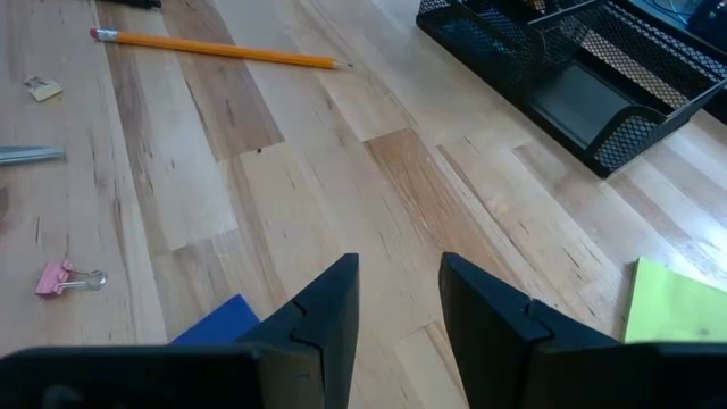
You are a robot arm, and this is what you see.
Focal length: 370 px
(1) After going 30 millimeters forward, am I still short of the pink binder clip near (63, 278)? Return a boolean.
Solution: true
(2) Move the jaws to point at the pink binder clip near (63, 278): how far each way? [millimetres] Count right and up as positive.
Solution: [-152, -34]
